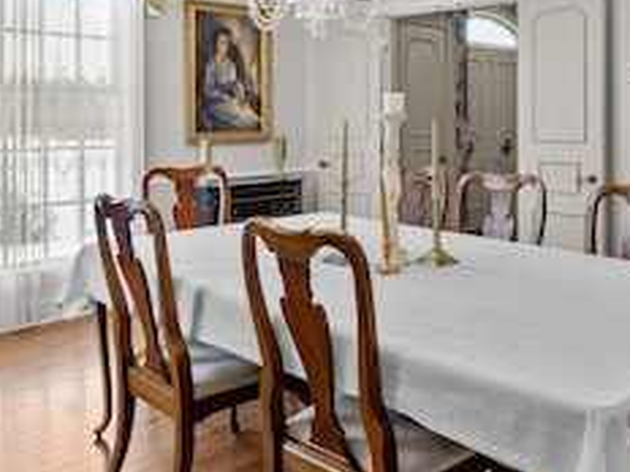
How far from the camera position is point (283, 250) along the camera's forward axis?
180cm

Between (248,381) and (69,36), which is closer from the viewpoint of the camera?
(248,381)

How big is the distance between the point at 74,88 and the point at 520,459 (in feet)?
12.8

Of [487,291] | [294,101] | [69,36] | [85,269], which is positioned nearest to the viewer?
[487,291]

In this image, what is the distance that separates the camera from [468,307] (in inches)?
83.1

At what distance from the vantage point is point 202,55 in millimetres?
5191

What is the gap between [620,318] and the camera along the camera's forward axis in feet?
6.37

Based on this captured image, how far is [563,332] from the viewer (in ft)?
6.12

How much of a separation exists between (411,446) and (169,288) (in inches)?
34.0

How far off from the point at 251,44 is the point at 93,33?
43.7 inches

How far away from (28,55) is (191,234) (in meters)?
1.95

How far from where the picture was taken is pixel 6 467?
119 inches

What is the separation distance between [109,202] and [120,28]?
2.80 metres

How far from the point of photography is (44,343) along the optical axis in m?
4.48

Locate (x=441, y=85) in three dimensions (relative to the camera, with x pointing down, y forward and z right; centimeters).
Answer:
(-123, 596, 104)

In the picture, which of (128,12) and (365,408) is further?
(128,12)

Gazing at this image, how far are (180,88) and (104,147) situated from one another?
0.62 meters

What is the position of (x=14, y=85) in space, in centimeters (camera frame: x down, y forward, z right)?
(-89, 453, -167)

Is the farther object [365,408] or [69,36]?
[69,36]

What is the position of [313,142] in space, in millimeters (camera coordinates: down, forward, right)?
(-747, 5890, 13)

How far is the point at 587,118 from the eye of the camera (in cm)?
401

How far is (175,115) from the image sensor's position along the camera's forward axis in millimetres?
5142

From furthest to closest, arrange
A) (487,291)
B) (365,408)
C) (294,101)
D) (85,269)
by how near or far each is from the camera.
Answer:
(294,101)
(85,269)
(487,291)
(365,408)
